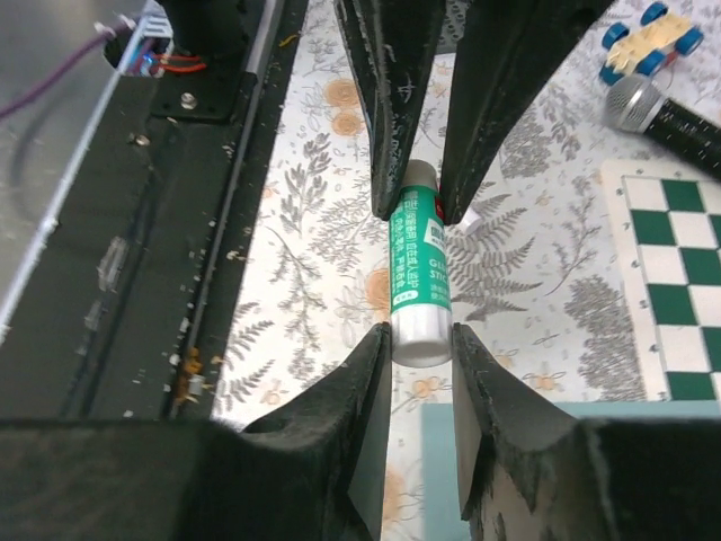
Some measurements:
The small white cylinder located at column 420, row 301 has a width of 1.7 cm.
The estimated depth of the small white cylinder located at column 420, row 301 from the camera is 14.3 cm.
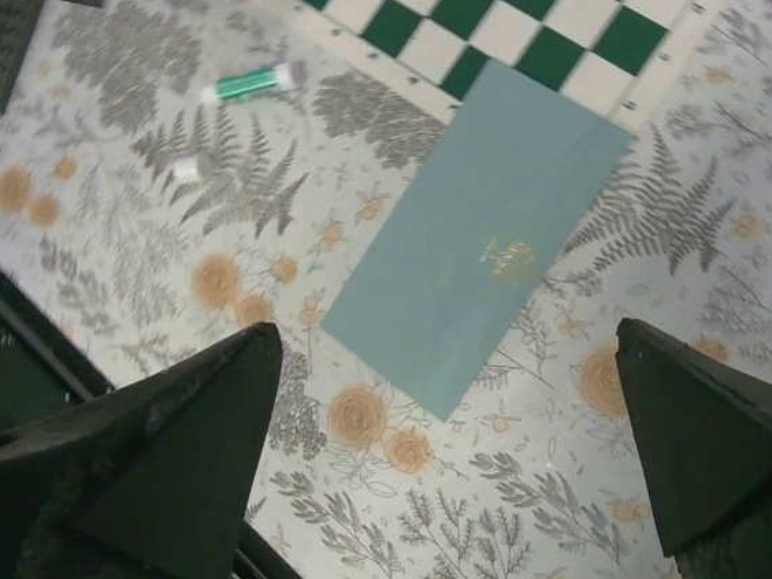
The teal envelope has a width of 10.8 cm.
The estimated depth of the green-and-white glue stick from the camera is 42.6 cm.
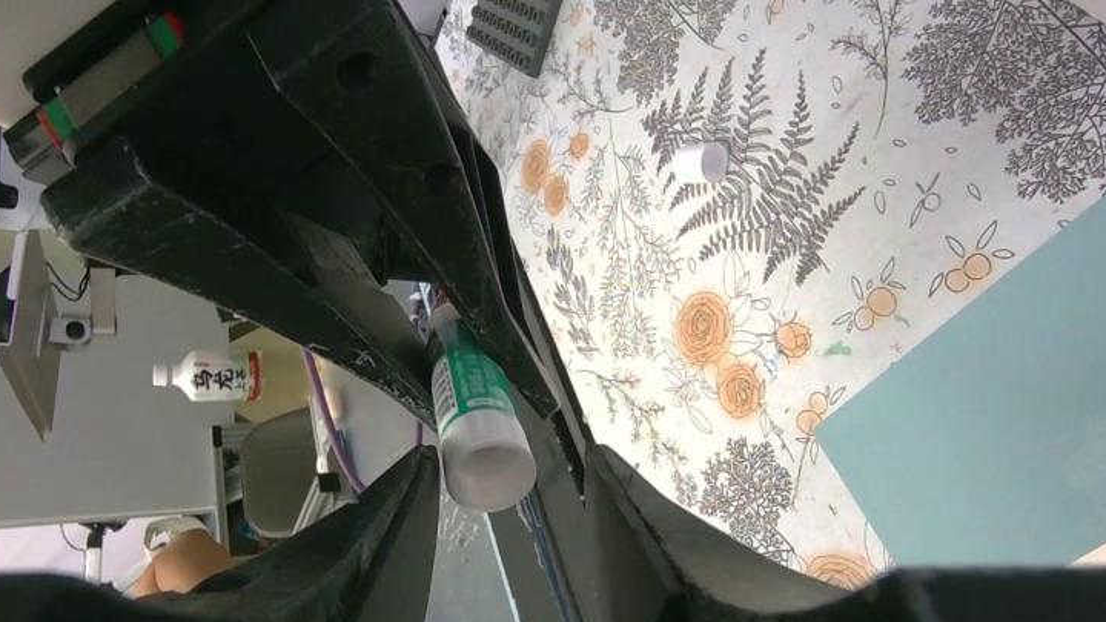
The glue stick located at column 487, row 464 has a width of 1.8 cm.
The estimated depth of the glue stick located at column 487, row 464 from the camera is 14.1 cm.
